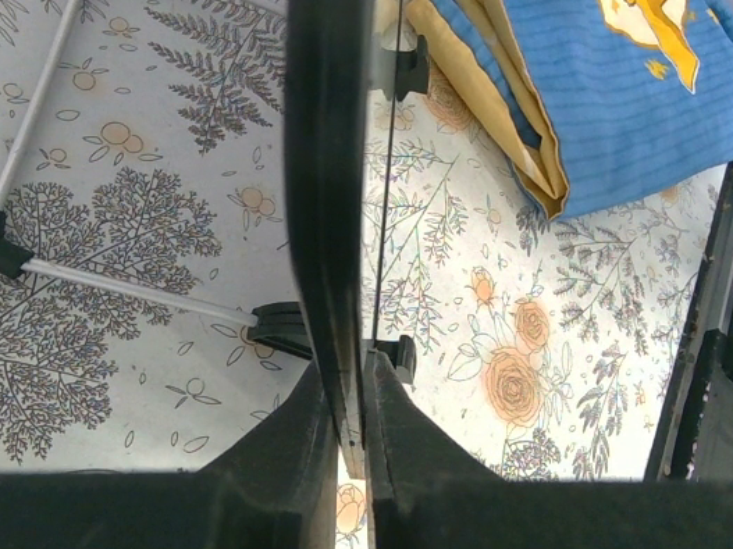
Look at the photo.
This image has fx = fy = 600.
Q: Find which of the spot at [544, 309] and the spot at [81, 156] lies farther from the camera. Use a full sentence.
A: Between the spot at [544, 309] and the spot at [81, 156], the one lying at greater depth is the spot at [544, 309].
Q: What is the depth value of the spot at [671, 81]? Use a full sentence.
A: The spot at [671, 81] is at a depth of 514 mm.
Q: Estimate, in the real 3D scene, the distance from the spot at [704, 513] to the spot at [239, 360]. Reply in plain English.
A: Straight-line distance, the spot at [704, 513] to the spot at [239, 360]: 214 mm.
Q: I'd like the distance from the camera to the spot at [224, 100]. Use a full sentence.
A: The estimated depth of the spot at [224, 100] from the camera is 269 mm.
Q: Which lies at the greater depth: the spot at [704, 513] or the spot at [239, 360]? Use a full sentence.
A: Between the spot at [704, 513] and the spot at [239, 360], the more distant from the lens is the spot at [239, 360].
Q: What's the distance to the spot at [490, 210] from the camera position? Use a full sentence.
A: The estimated depth of the spot at [490, 210] from the camera is 345 mm.
